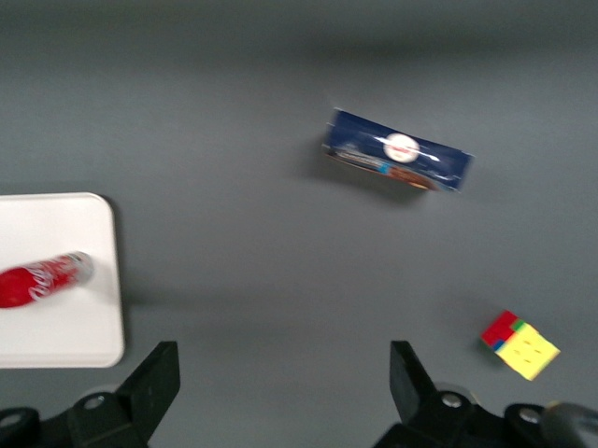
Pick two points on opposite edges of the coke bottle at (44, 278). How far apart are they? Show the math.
Real span ~ 4.4 cm
Opposite edges: (40, 261), (48, 294)
Span in the image = sqrt((48 - 40)**2 + (294 - 261)**2) = 34 px
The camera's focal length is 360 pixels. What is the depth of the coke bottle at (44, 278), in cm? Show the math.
Distance = focal length * real span / span in the image = 360 * 4.4 / 34 = 46.6 cm
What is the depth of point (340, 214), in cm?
51.7
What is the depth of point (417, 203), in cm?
51.0
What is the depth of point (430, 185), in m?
0.449
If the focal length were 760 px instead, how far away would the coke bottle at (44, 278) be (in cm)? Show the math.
Distance = focal length * real span / span in the image = 760 * 4.4 / 34 = 98.4 cm
